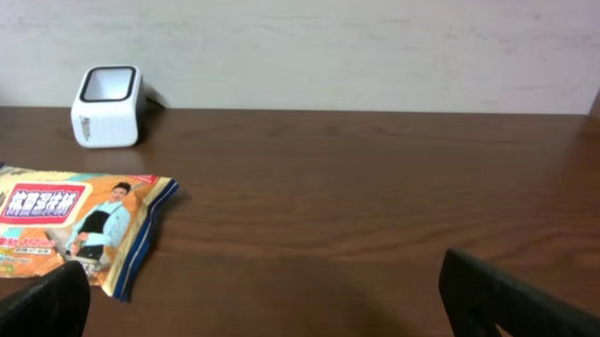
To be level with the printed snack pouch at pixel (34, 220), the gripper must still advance 18.4 centimeters.
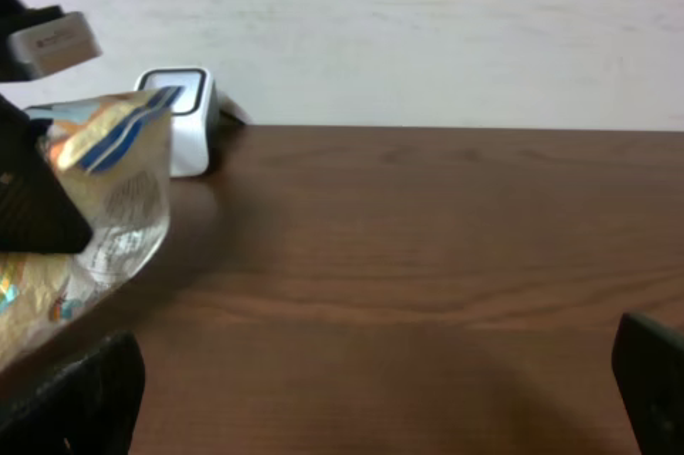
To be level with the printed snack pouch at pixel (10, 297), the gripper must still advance 11.0 centimeters.
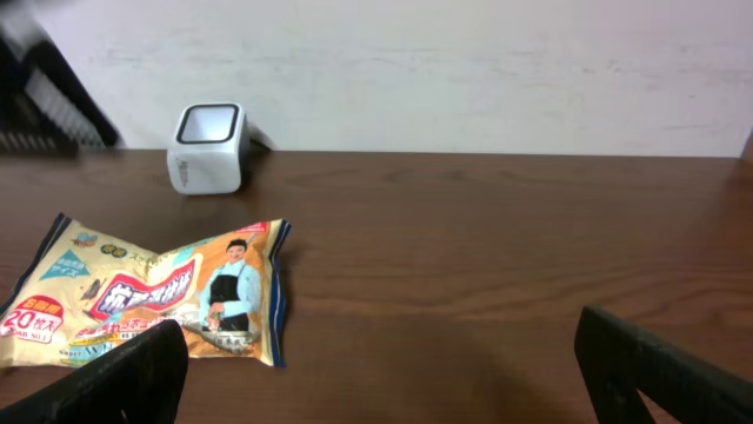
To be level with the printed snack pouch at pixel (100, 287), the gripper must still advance 18.0 centimeters.
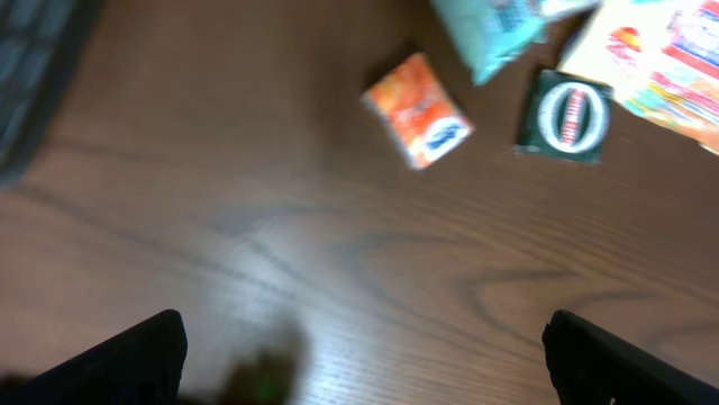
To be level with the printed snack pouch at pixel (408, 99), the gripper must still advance 20.5 centimeters.
